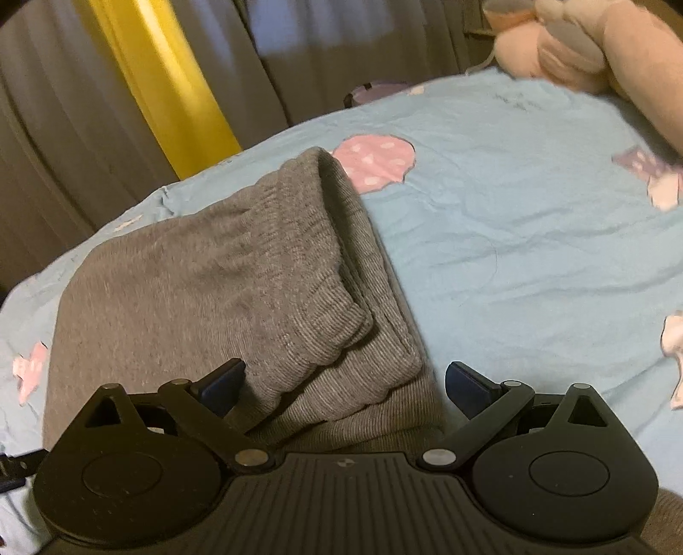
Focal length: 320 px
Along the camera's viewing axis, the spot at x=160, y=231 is 0.268 m out.
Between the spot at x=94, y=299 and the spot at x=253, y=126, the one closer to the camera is the spot at x=94, y=299.
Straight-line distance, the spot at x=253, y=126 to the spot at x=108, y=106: 0.563 m.
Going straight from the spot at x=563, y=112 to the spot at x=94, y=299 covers 0.615 m.
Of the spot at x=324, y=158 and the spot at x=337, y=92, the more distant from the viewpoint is the spot at x=337, y=92.
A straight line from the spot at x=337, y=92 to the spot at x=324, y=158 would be 1.065 m long.
